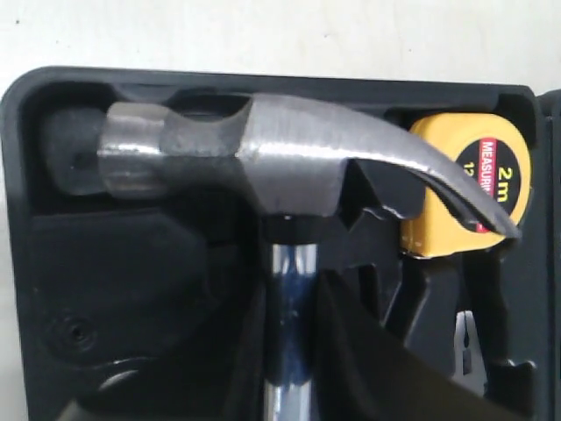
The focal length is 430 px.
I'd like the distance from the camera to point (258, 318). (Unit: metres)
approx. 0.091 m
I'd like the distance from the camera to point (529, 309). (Unit: metres)
approx. 0.204 m
I'd like the distance from the camera to the black toolbox at (105, 263). (Unit: metres)
approx. 0.127 m
